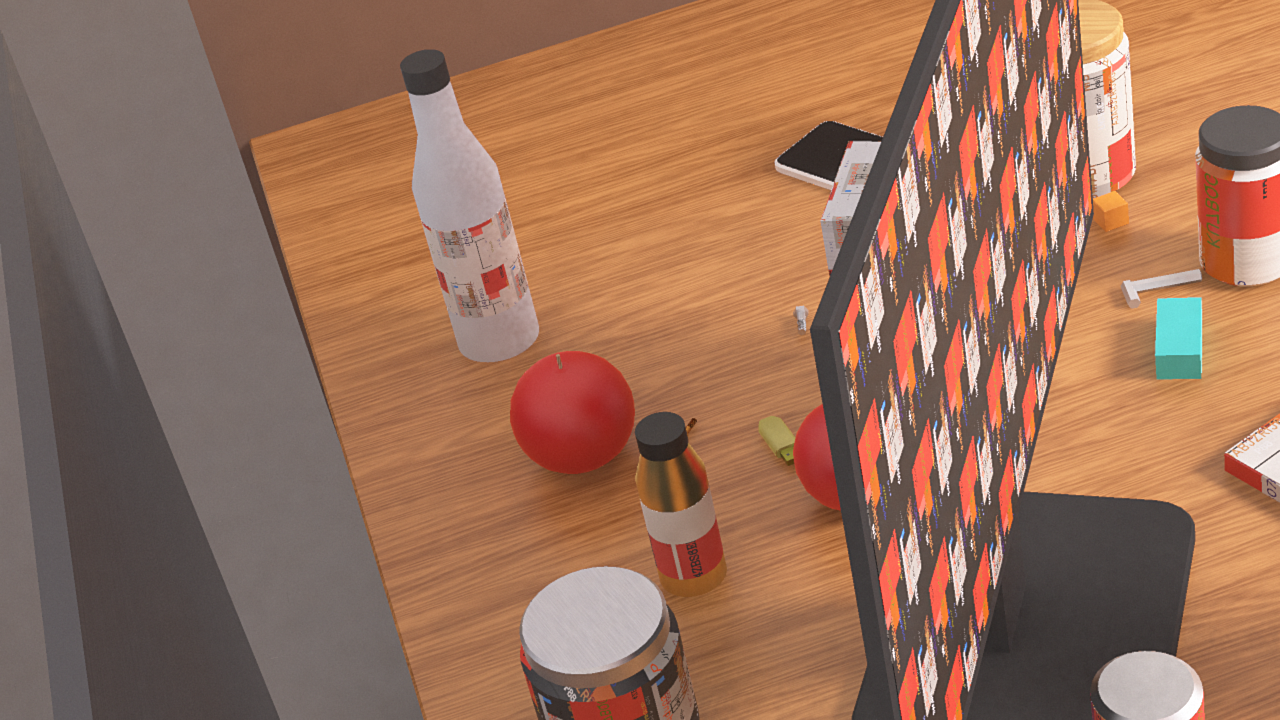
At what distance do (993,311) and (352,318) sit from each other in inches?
26.20

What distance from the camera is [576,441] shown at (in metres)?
1.456

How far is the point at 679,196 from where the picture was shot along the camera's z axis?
1.737m

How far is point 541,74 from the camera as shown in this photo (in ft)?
6.298

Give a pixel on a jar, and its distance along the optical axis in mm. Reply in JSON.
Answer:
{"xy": [605, 650], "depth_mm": 1230}

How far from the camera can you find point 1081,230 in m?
1.402

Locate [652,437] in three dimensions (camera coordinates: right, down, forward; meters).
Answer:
(0.007, 0.045, 1.331)

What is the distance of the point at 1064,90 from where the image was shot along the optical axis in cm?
132.0

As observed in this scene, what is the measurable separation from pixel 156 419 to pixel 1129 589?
1036 mm

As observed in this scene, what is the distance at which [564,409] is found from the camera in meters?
1.453

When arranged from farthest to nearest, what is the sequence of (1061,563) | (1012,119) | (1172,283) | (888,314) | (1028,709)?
1. (1172,283)
2. (1061,563)
3. (1028,709)
4. (1012,119)
5. (888,314)

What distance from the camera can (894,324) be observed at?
95.2 cm

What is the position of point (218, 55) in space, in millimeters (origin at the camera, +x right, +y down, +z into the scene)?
(-347, -250, 1872)

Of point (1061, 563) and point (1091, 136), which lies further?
point (1091, 136)

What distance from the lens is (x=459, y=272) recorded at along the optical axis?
156.8cm

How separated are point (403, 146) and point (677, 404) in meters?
0.445

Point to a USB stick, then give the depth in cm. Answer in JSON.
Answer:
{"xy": [778, 438], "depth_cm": 147.9}

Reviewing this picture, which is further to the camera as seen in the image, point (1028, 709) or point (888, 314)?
point (1028, 709)

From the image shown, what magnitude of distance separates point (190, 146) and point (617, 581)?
2344mm
